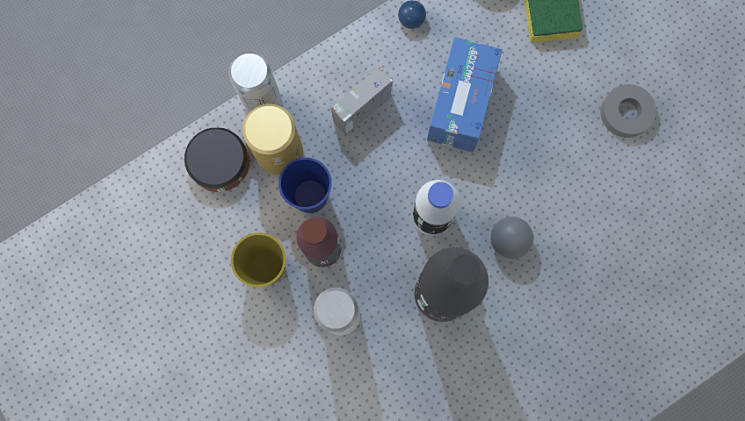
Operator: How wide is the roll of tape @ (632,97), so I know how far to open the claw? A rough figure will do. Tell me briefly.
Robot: Somewhere near 0.07 meters.
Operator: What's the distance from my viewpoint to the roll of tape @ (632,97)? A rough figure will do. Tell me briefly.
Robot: 1.14 meters from the camera.
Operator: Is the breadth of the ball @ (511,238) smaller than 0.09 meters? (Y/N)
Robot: Y.
